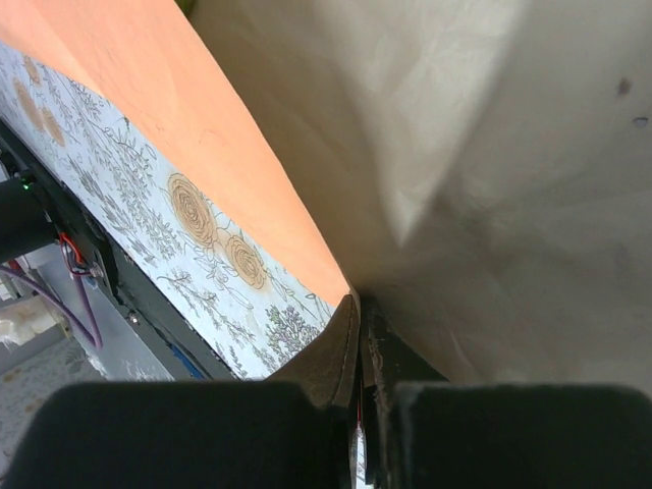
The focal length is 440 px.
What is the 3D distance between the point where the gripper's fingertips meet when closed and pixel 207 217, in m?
0.10

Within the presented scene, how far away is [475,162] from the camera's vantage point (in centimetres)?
9.8

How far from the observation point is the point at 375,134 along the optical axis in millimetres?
114

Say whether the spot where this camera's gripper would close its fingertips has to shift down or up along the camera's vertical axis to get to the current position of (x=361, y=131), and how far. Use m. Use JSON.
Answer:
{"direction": "up", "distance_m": 0.050}

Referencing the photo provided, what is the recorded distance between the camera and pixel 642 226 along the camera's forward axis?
0.257 ft

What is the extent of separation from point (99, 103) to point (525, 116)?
0.749 feet

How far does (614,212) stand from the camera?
0.265 feet

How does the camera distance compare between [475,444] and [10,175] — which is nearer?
[475,444]

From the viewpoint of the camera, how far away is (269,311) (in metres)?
0.21

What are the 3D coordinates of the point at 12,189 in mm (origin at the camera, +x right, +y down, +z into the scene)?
(-255, -45, 382)

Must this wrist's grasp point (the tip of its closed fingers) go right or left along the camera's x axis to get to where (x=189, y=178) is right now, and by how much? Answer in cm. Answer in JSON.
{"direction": "left", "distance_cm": 7.1}

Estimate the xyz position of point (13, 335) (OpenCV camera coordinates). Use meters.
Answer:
(-0.572, 0.168, 0.854)

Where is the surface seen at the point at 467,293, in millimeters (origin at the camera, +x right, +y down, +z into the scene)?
(38, 13, 117)

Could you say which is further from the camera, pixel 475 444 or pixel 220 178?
pixel 220 178

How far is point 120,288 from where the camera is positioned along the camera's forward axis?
0.39 m

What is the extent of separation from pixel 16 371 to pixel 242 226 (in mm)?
2442

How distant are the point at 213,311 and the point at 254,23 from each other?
0.18 m

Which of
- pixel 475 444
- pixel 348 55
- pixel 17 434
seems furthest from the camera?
pixel 17 434

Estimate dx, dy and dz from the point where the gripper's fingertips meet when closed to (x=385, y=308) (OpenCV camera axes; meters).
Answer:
(0.007, 0.001, -0.007)

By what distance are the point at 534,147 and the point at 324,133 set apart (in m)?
0.06

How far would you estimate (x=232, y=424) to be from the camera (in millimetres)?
32

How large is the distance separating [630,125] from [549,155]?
15 millimetres

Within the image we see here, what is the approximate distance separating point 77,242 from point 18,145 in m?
0.11

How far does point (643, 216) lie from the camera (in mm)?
77

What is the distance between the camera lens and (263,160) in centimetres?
15.0

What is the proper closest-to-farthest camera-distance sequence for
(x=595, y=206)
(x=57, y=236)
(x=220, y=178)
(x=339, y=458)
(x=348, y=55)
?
(x=339, y=458) < (x=595, y=206) < (x=348, y=55) < (x=220, y=178) < (x=57, y=236)

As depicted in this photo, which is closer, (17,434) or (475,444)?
(475,444)
